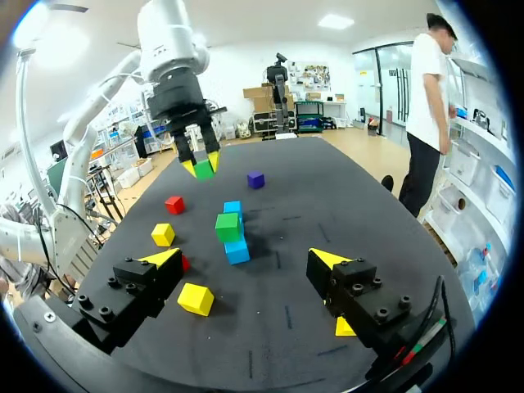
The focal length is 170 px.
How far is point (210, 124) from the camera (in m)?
0.264
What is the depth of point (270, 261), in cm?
23.2
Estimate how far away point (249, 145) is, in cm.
73.1
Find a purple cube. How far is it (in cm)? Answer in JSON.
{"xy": [255, 178], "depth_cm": 40.0}
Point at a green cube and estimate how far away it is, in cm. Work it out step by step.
Position in the image: (228, 221)
Endpoints: (215, 227), (240, 227)
Size in the image = 240 - 215 = 25 px
Physical size ≈ 3.2 cm
Distance = focal length · physical size / size in the image = 170 · 3.2 / 25 = 21.8 cm
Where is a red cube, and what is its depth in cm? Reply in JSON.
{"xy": [175, 206], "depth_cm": 35.0}
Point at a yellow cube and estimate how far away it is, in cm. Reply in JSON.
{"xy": [195, 299], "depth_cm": 16.0}
